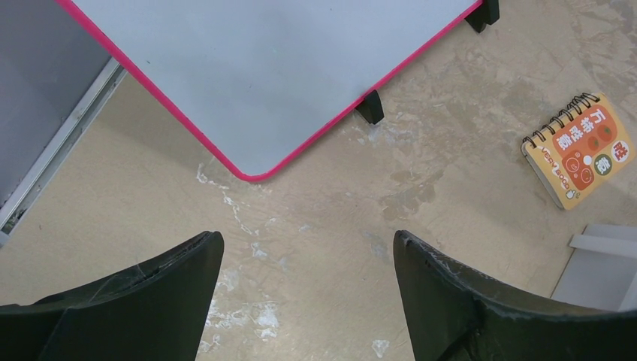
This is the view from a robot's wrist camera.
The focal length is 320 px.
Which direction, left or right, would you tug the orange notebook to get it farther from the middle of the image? Right
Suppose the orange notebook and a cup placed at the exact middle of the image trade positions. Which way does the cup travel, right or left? Right
